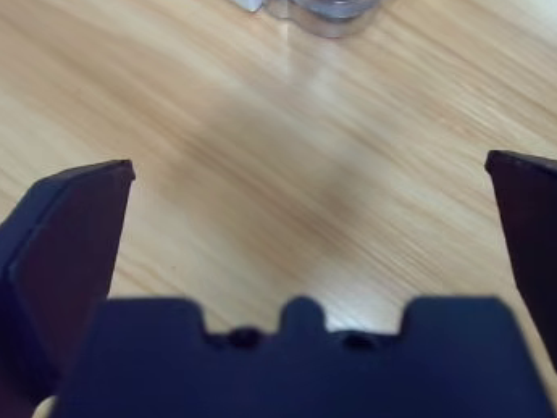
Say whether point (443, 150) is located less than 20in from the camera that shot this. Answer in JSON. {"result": true}
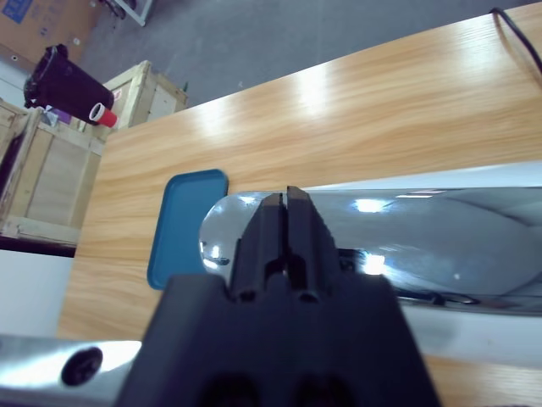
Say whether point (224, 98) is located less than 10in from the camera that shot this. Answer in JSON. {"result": false}
